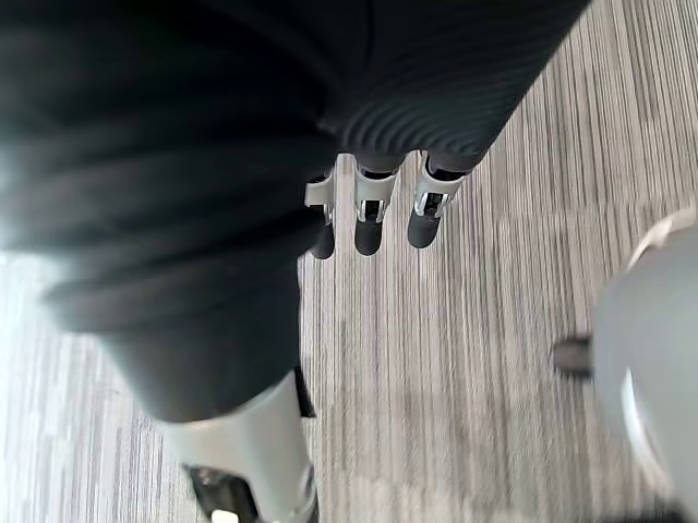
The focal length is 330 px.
I want to know how far pixel column 512, row 375 is from the camera. Measure in millimeters.
=> 518
Which is closer to the camera if you compare pixel column 19, row 418 and pixel column 397, row 312?
=> pixel column 397, row 312
What is the distance between the camera and pixel column 121, row 457 (millimeters)?
=> 934
